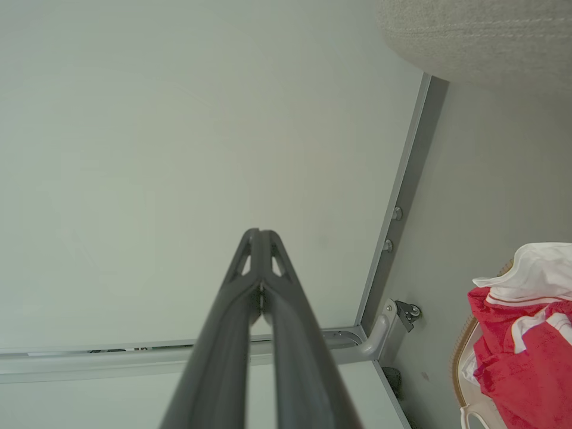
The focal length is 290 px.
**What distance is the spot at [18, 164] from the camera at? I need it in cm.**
roughly 53.4 cm

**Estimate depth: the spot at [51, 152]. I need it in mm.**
roughly 540 mm

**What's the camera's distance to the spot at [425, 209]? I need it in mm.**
roughly 756 mm

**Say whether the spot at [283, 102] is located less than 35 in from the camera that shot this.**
yep

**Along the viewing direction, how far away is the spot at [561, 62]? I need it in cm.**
roughly 16.7 cm

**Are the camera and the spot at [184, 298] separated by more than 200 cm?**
nope

